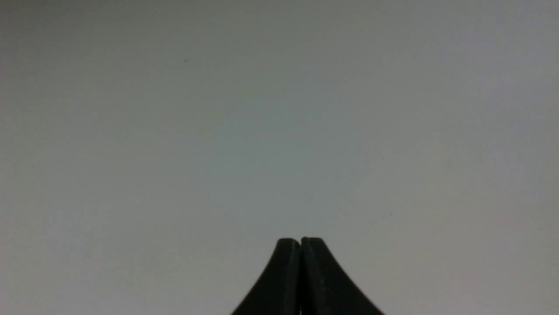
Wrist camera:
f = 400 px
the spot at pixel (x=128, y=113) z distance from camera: 36.5 cm
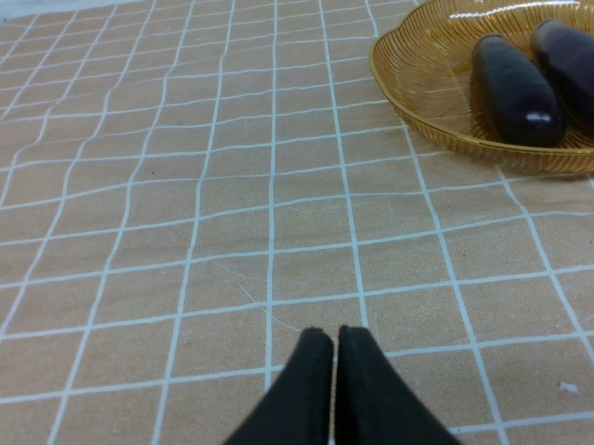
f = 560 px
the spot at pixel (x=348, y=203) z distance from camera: 34.7 cm
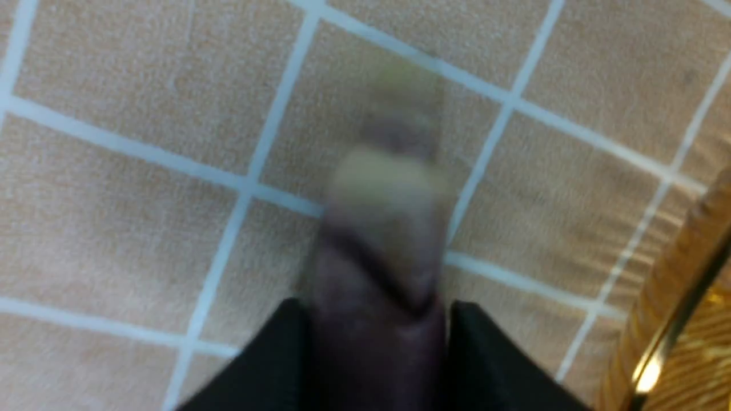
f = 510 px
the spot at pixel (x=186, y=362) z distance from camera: 12.4 cm
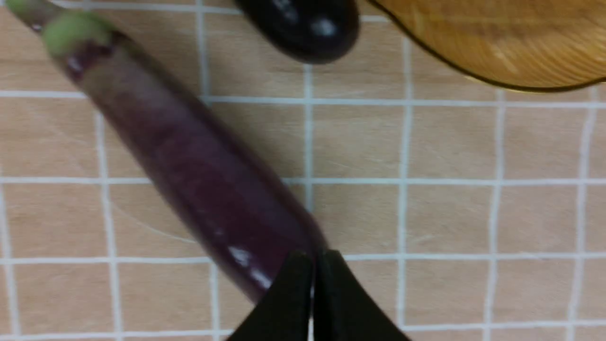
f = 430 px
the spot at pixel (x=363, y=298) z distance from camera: 8.9 cm
